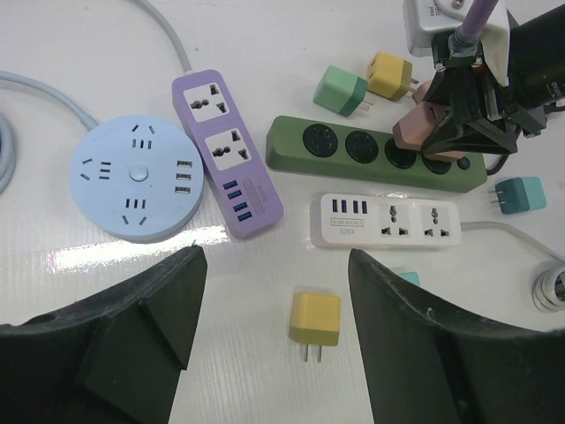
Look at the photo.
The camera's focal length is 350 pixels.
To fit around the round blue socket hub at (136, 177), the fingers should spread 10.6 centimetres.
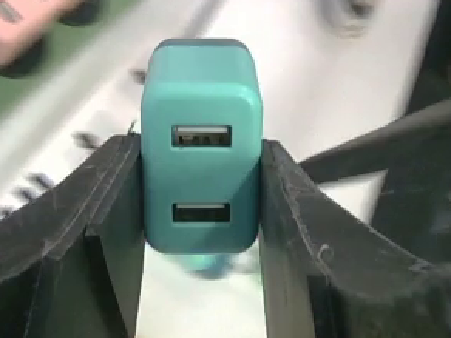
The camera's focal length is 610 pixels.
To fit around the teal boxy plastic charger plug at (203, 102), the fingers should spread 2.5 centimetres.
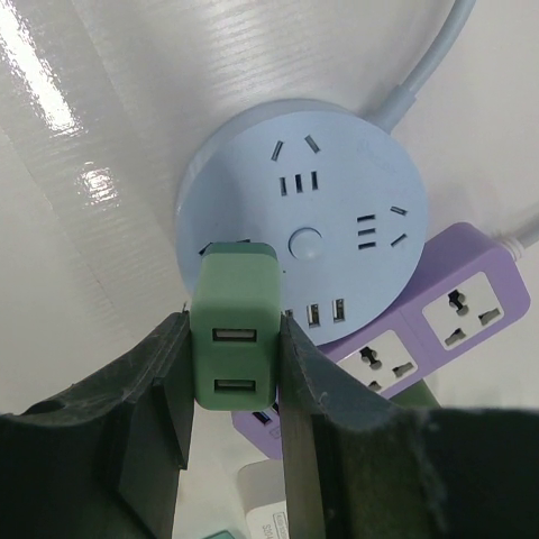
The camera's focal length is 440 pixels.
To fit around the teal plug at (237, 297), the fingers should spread 2.6 centimetres.
